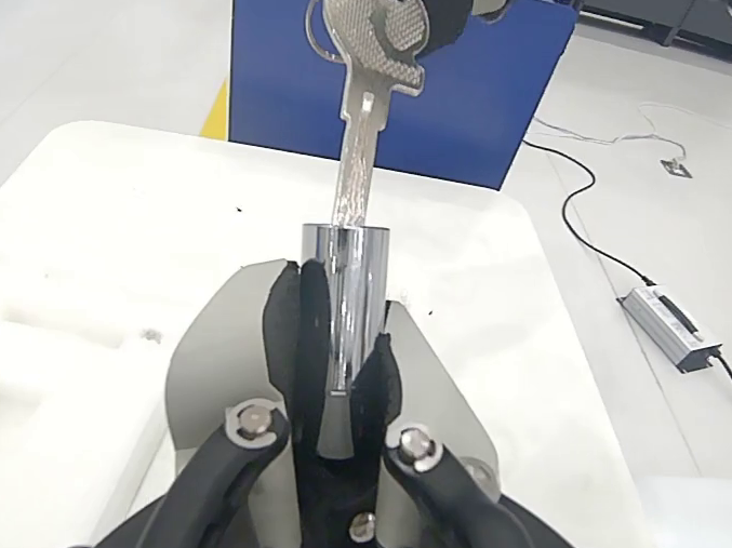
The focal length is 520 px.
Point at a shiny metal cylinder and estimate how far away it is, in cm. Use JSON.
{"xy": [351, 255], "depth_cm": 10.2}
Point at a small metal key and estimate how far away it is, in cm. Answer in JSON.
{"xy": [375, 13], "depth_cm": 11.1}
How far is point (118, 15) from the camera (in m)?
2.38
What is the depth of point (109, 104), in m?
1.83
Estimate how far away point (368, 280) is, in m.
0.10
